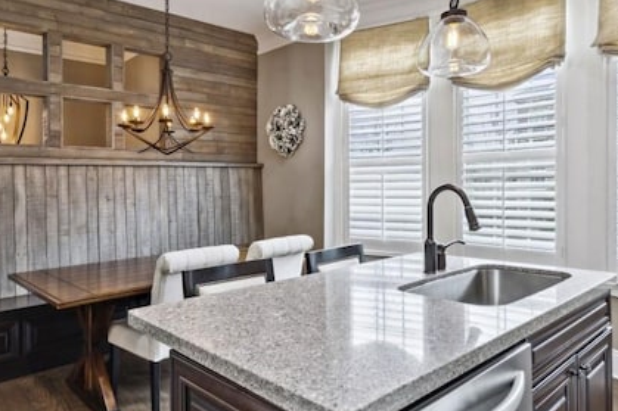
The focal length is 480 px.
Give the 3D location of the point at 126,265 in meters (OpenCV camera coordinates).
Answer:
(-1.36, 0.45, 3.52)

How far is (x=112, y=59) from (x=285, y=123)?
5.60 feet

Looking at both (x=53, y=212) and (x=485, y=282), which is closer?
(x=485, y=282)

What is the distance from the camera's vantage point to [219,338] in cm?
118

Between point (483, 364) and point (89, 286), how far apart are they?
2.31 metres

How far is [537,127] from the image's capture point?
339 centimetres

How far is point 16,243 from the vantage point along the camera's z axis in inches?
137

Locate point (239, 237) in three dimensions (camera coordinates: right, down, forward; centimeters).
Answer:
(-72, 33, 496)

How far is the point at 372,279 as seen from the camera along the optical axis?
1893 mm

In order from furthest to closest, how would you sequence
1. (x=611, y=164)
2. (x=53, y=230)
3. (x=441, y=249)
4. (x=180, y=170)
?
(x=180, y=170) > (x=53, y=230) > (x=611, y=164) > (x=441, y=249)

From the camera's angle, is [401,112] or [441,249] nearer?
[441,249]

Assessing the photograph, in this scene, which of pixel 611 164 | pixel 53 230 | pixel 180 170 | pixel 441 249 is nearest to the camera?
pixel 441 249

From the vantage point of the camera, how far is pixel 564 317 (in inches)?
63.2

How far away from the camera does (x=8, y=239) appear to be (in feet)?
11.3

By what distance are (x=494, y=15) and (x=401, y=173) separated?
1412mm

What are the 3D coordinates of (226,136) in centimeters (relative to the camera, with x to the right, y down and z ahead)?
(-85, -72, 489)

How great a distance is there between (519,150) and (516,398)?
105 inches

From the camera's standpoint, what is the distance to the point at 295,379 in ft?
3.08

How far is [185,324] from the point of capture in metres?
1.29

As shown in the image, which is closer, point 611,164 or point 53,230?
point 611,164

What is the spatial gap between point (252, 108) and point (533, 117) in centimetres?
282

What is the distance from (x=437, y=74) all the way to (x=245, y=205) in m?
3.07

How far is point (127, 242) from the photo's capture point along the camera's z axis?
407 cm
